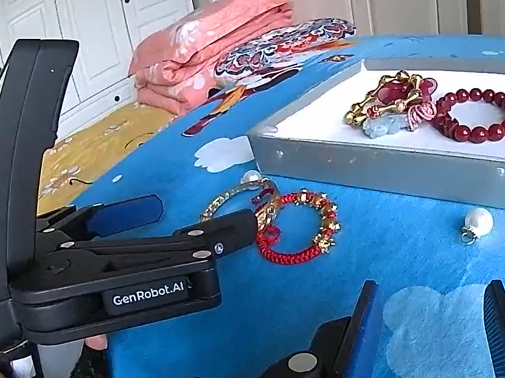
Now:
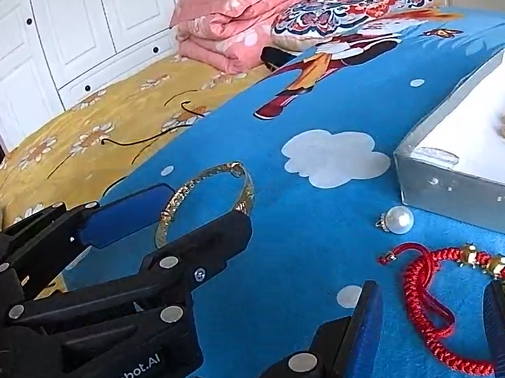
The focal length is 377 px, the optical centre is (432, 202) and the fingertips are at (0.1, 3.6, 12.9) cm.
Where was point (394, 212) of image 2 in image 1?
[248, 175]
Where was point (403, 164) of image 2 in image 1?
[251, 141]
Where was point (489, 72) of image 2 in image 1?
[346, 78]
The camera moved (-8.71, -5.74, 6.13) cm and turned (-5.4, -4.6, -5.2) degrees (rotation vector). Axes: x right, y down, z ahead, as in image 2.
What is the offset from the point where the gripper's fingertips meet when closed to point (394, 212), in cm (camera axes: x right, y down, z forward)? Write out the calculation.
Same point in image 1: (248, 175)
Lens distortion: too large to triangulate
Estimated depth: about 18.3 cm
Right of the camera = (x - centre x) * depth / focal length = (394 - 432) * 18.3 / 377 = -1.8 cm
Down from the camera = (y - centre y) * depth / focal length = (212 - 202) * 18.3 / 377 = 0.5 cm
From the fingertips = (right, down, depth) - fingertips = (-1.8, 0.5, 18.3) - (0.1, 3.6, 12.9) = (-1.9, -3.1, 5.4) cm
Between the fingers? no
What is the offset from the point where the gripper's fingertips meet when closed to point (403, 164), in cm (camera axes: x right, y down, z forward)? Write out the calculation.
Same point in image 1: (251, 141)
Lens distortion: too large to triangulate
Estimated depth: about 18.1 cm
Right of the camera = (x - centre x) * depth / focal length = (403 - 432) * 18.1 / 377 = -1.4 cm
Down from the camera = (y - centre y) * depth / focal length = (164 - 202) * 18.1 / 377 = -1.8 cm
From the fingertips = (right, down, depth) - fingertips = (-1.4, -1.8, 18.1) - (0.1, 3.6, 12.9) = (-1.5, -5.4, 5.2) cm
Between the fingers? no
